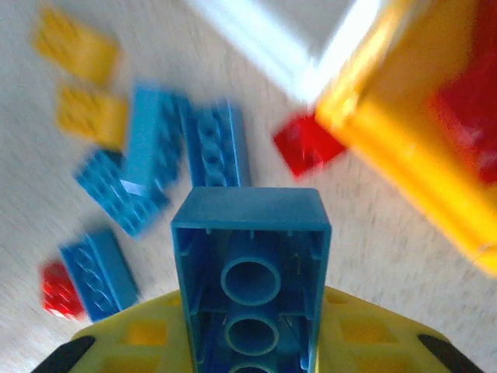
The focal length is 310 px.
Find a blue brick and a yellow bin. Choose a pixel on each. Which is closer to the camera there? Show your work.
Blue brick: pixel (252, 245), depth ≈ 7.1 cm
Yellow bin: pixel (373, 108), depth ≈ 12.9 cm
Depths: 7.1 < 12.9
Closer to the camera: blue brick
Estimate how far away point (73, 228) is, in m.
0.243
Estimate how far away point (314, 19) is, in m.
0.173
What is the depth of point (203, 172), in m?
0.185
